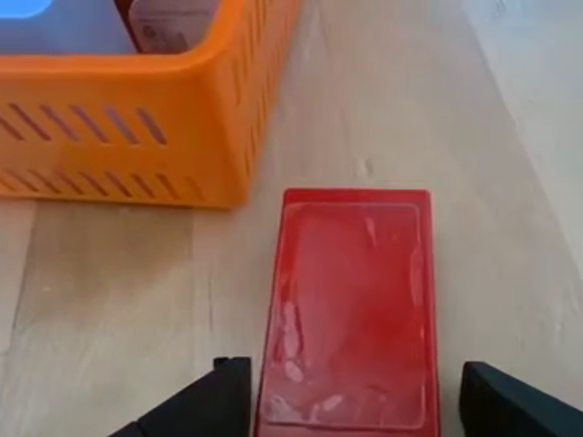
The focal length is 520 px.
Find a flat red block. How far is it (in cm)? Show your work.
Position in the image: (347, 326)
Edge pixels: (268, 329), (436, 332)
Span in pixels = √((436 - 268)² + (332 - 329)²) = 168 px
Physical span ≈ 3.4 cm
Distance from the camera = focal length × physical span / span in pixels = 520 × 3.4 / 168 = 10.5 cm
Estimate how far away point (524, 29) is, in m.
0.165
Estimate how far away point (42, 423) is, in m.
0.119
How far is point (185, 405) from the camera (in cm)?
8.1
